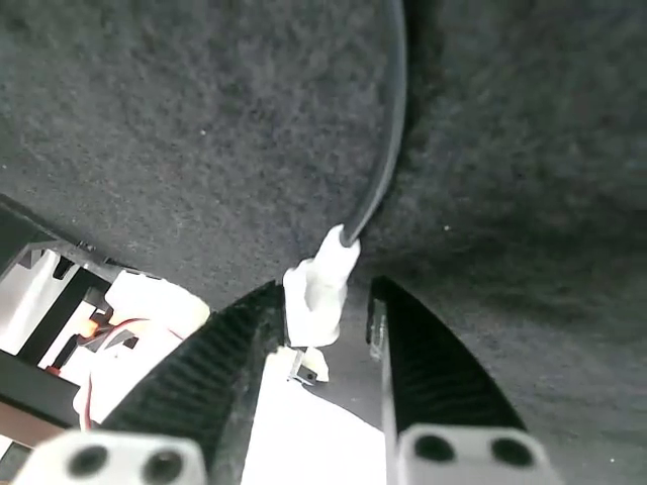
Operator: Please give distance of the surface at 574,462 from the loose plug at 312,304. Answer in a sentence.
Robot: They're about 6.3 in apart.
Operator: How far back from the lens is the loose plug at 312,304? Tell me briefly.
Robot: Approximately 4.8 in.
Operator: Depth of the surface at 122,341 from the viewer? Tell me briefly.
Robot: 9.5 in.
Operator: Which of the surface at 226,15 and the surface at 523,276 is the camera farther from? Answer in a sentence.
Robot: It would be the surface at 523,276.
Operator: How far is the surface at 634,406 from me, looking through this camera? Tell me briefly.
Robot: Around 5.3 in.
Operator: Need depth of the surface at 396,128 from the camera. Tell me briefly.
Robot: Around 3.1 in.
Operator: Give the depth of the surface at 574,462 relative to the camera. Tell me briefly.
Robot: Roughly 7.9 in from the viewpoint.
Operator: Camera-to-surface at 433,108 range? Tell me briefly.
Robot: Looks like 2.9 in.
